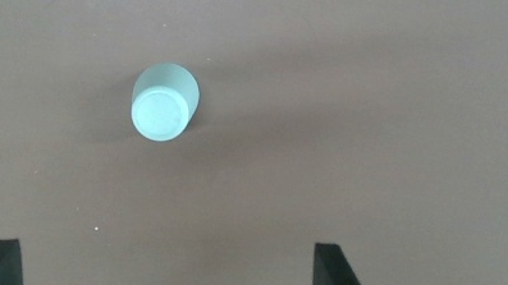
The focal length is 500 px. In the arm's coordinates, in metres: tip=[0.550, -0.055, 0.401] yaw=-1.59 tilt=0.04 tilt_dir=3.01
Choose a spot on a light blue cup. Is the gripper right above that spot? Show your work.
Light blue cup: at (166, 91)
Where the gripper would land: (194, 70)
Gap right in the picture ≈ -0.026 m
Gap up in the picture ≈ -0.007 m
Picture right, in the arm's axes = (cos(yaw), sin(yaw)) = (cos(-1.59), sin(-1.59)) = (-0.019, -1.000)
Picture up, in the arm's axes = (-sin(yaw), cos(yaw)) = (1.000, -0.019)
Move = gap right * picture right + gap up * picture up = -0.026 * (-0.019, -1.000) + (-0.007) * (1.000, -0.019) = (-0.007, 0.026) m
Goal = tip + move = (0.550, -0.055) + (-0.007, 0.026) = (0.543, -0.029) m
Length of the move = sqrt((-0.007)^2 + 0.026^2) = 0.027 m
Lined up (within 0.02 m)? 0.027 >= 0.02, so no
